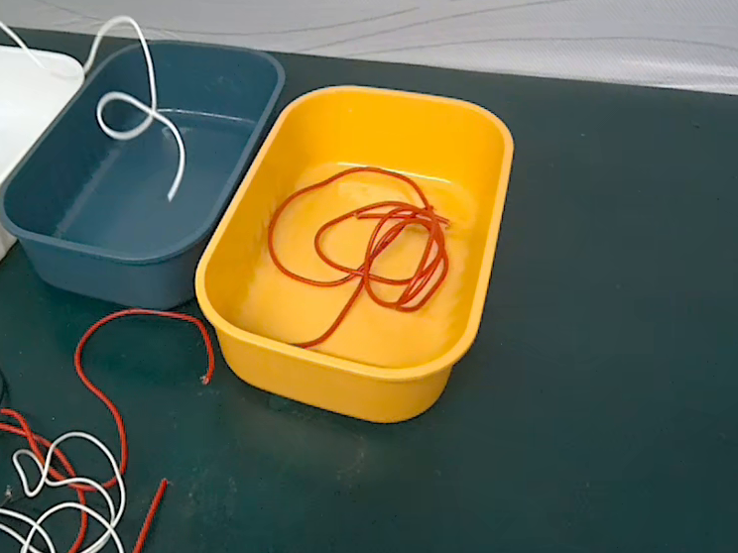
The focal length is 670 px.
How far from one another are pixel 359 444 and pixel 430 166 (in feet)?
0.754

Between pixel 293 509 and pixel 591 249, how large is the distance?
0.279 m

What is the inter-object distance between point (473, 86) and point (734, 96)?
0.204 meters

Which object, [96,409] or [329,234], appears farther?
[329,234]

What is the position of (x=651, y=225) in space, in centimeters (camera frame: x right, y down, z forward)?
(18.9, -3.3, 53.7)

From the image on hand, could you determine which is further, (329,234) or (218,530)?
(329,234)

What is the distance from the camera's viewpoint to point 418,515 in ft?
1.231

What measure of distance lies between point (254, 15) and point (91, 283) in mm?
372

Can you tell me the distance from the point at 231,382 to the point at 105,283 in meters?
0.106

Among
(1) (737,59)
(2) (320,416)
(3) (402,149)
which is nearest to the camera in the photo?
(2) (320,416)

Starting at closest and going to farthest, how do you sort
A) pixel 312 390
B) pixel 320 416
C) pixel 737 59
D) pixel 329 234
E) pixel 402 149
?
pixel 312 390
pixel 320 416
pixel 329 234
pixel 402 149
pixel 737 59

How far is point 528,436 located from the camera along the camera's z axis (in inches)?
16.30

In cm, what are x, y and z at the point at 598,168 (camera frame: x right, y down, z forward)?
(16.7, -7.7, 57.8)

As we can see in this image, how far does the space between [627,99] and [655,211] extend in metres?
0.136

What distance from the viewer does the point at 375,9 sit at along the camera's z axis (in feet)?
2.193

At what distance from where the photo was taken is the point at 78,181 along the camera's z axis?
1.701ft

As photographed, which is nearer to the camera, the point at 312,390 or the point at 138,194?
the point at 312,390

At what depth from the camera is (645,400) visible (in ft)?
1.437

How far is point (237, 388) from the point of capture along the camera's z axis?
1.369ft

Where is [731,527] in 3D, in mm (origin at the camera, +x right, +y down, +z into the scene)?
(175, 121, 390)

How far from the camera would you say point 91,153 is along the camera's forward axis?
53.2 centimetres

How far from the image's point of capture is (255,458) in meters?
0.387

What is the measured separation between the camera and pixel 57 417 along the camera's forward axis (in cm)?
38.9
